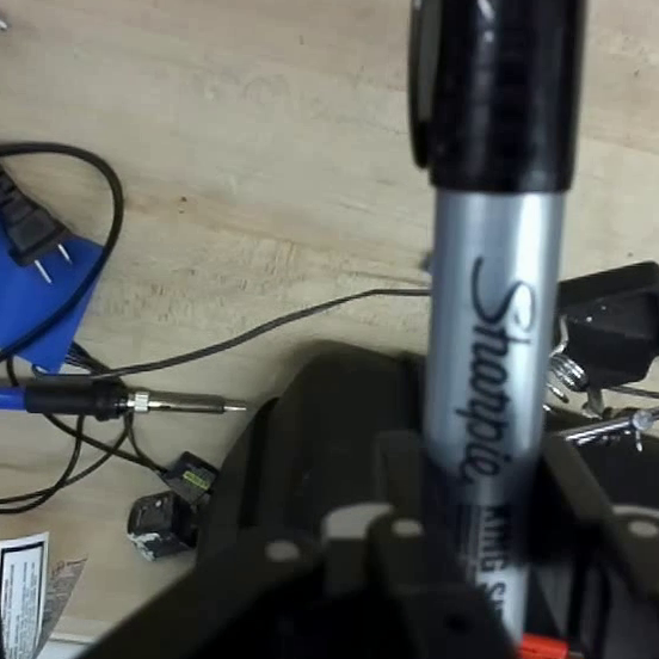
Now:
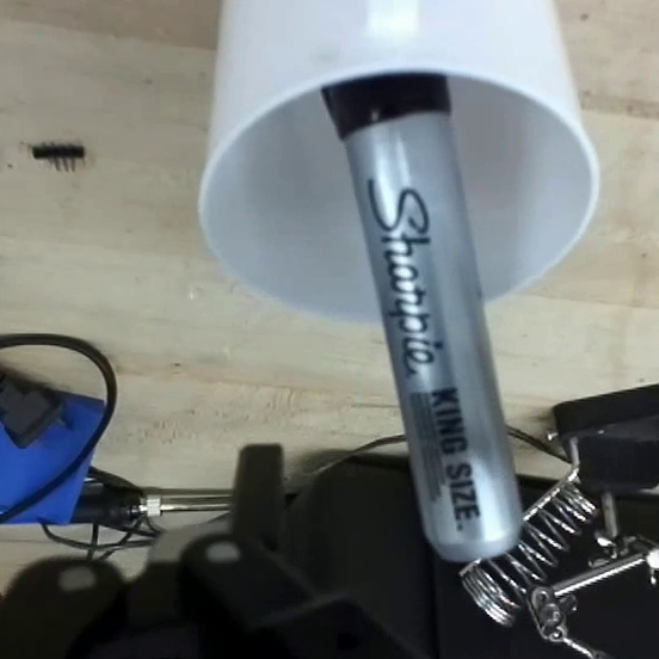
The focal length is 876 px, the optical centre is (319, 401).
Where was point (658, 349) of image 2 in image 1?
[646, 210]
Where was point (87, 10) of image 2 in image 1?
out of view
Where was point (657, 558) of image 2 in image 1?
[642, 420]
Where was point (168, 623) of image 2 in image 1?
on the gripper
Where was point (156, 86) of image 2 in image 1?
out of view
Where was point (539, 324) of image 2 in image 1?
hidden
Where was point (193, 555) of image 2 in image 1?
on the gripper
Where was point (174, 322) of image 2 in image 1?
[187, 131]
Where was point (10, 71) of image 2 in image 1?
out of view
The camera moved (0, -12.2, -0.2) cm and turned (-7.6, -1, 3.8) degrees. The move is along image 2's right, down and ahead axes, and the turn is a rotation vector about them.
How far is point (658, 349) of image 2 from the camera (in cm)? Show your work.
Same point in image 1: (646, 210)
Lens distortion: small
Without the rotation = (646, 210) rotated by (7.6, 1, -3.8) degrees = (659, 59)
Shift in y = 59 − 349 = -290 px
Pixels from centre = 59 − 401 = -342 px
Depth = (focal length × move down − pixels from centre × move ahead) ÷ shift = (876 × (-12.2) − (-342) × (-0.2)) ÷ (-290) = (-10687.2 − 68.4) ÷ (-290) = -10755.6 ÷ (-290) = 37.1 cm
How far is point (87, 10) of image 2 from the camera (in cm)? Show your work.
Same point in image 1: out of view, so can't triangulate
Depth by eye ≈ 21.7 cm
